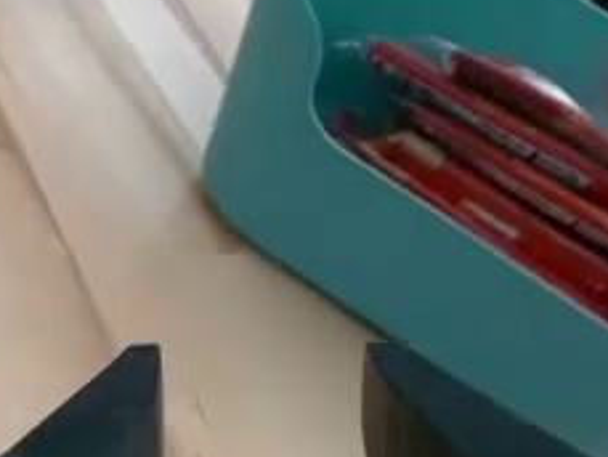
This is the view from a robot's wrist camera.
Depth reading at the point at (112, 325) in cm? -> 31.7
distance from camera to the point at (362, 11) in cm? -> 46.5
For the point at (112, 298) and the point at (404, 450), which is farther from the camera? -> point at (112, 298)
